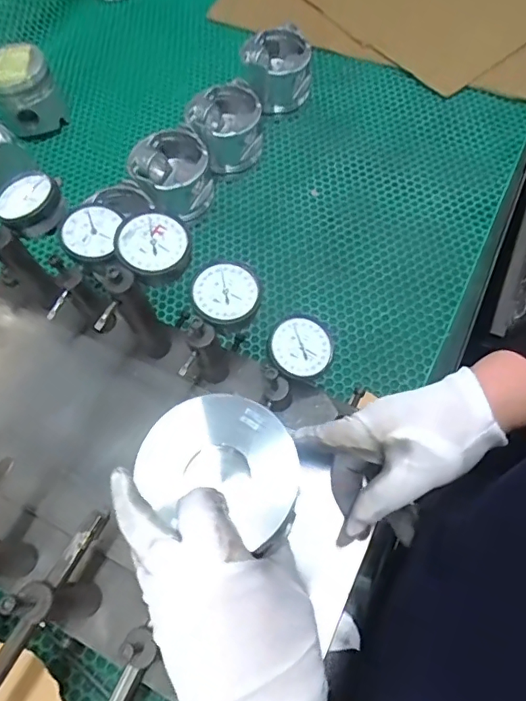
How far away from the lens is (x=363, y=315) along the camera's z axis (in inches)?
24.50

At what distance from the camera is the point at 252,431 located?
0.317 metres

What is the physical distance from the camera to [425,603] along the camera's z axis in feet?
0.830

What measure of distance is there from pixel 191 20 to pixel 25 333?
787mm

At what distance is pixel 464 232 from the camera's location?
0.694m

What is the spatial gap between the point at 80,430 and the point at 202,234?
35.6 cm

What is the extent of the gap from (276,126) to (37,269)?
521 mm

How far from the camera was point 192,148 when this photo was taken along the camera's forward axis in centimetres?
69.1

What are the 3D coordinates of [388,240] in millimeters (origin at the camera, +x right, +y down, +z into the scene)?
(171, -151, 686)

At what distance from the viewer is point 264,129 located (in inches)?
31.39

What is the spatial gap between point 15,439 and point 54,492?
6.0 centimetres

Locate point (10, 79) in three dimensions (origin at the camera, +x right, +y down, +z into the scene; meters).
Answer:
(-0.358, -0.383, 0.709)

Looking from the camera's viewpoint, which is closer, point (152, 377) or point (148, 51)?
point (152, 377)

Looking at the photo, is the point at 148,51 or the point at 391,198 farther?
the point at 148,51

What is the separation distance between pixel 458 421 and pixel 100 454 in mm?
284

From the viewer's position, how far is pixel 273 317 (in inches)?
24.56

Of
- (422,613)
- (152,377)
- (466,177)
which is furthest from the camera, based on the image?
(466,177)

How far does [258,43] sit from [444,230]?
408 millimetres

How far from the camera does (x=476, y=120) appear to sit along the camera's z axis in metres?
0.854

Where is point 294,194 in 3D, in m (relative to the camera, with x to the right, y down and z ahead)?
(0.046, -0.227, 0.731)

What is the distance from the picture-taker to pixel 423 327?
61.3cm

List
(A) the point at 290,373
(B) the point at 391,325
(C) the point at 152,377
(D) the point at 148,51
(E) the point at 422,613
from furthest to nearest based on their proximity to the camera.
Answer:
(D) the point at 148,51, (B) the point at 391,325, (C) the point at 152,377, (A) the point at 290,373, (E) the point at 422,613

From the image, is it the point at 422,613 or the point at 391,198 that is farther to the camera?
the point at 391,198
